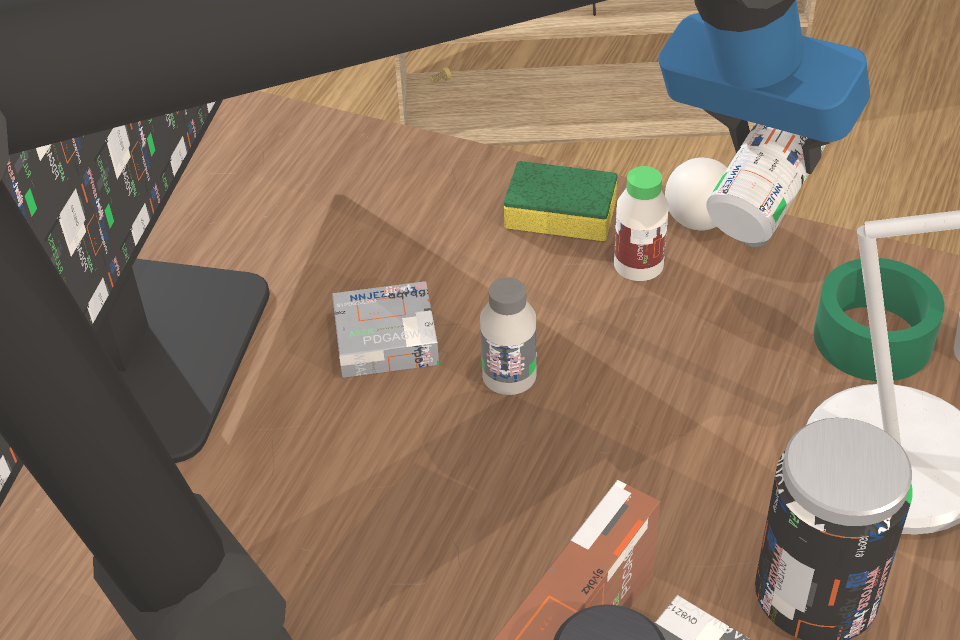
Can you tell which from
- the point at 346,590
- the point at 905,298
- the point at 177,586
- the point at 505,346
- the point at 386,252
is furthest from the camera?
the point at 386,252

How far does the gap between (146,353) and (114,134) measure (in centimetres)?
20.7

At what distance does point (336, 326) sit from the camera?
1.197 meters

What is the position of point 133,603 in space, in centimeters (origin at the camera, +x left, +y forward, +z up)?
(20.8, 84.4, -17.0)

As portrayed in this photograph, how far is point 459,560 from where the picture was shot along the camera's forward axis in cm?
105.9

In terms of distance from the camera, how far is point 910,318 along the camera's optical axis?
3.980 ft

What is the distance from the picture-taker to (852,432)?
3.077ft

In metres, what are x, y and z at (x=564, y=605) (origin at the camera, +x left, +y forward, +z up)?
(-0.055, 0.921, -0.187)

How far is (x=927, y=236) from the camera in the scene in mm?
2403

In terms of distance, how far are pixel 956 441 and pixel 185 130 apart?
696mm

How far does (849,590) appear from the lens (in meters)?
0.946

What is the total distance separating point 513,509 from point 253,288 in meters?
0.334

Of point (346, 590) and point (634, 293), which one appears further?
point (634, 293)

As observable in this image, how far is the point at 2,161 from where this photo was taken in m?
0.571

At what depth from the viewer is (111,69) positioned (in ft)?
1.964

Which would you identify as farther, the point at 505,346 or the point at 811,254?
the point at 811,254

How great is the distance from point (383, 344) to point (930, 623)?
48.1cm
